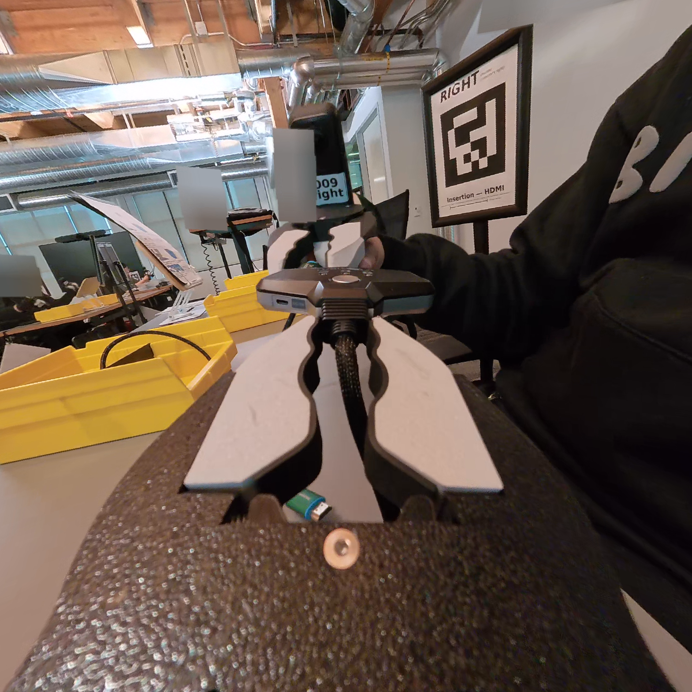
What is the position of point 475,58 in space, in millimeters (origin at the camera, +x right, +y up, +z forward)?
(253, 564, 583)

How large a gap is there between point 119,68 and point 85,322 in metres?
2.378

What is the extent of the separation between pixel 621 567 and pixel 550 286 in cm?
26.7

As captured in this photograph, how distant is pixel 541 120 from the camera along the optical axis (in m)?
2.430

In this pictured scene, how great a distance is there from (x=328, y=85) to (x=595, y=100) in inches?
96.25

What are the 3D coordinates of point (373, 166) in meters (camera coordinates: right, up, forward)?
(0.415, 2.724, 4.495)

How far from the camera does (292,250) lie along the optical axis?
8.98 inches

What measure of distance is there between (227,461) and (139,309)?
2985 mm

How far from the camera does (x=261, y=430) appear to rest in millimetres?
74

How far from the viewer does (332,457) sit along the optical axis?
28.3 cm

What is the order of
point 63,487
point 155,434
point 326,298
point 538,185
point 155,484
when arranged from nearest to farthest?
point 155,484 → point 326,298 → point 63,487 → point 155,434 → point 538,185

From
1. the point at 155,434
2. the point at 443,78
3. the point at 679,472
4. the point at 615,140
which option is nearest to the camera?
the point at 679,472

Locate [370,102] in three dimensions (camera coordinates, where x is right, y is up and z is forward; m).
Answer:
(0.315, 3.187, 3.876)

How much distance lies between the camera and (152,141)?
4.615 m

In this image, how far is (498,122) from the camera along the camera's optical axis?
0.593 metres

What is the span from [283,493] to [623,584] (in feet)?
0.869

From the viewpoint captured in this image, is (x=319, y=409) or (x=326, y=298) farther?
(x=319, y=409)

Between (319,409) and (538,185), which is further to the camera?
(538,185)

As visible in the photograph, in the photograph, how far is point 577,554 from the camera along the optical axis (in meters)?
0.052

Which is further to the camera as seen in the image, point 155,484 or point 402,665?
point 155,484

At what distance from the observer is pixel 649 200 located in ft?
0.788

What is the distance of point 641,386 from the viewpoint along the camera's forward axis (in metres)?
0.208

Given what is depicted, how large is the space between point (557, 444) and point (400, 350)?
0.270 metres
